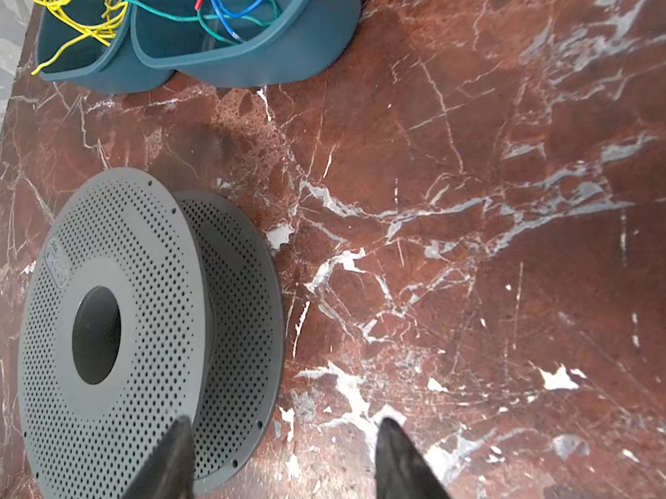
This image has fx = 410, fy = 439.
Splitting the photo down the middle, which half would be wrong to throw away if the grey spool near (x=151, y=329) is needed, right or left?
left
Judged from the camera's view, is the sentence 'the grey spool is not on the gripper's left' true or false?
false
